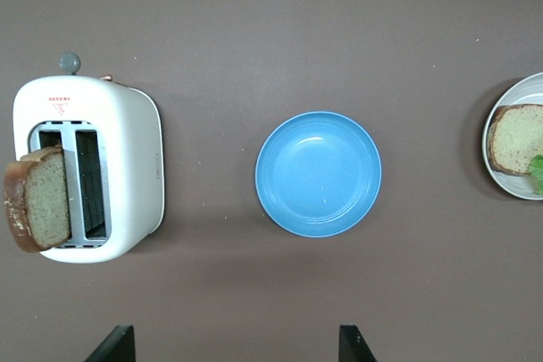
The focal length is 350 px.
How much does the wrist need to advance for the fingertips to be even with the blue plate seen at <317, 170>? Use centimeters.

40.0 centimeters more.

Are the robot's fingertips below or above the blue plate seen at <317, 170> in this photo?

The robot's fingertips appear below the blue plate seen at <317, 170> in the photo.

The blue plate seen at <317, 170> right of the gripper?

Yes.

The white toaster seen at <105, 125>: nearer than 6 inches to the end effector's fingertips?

No.

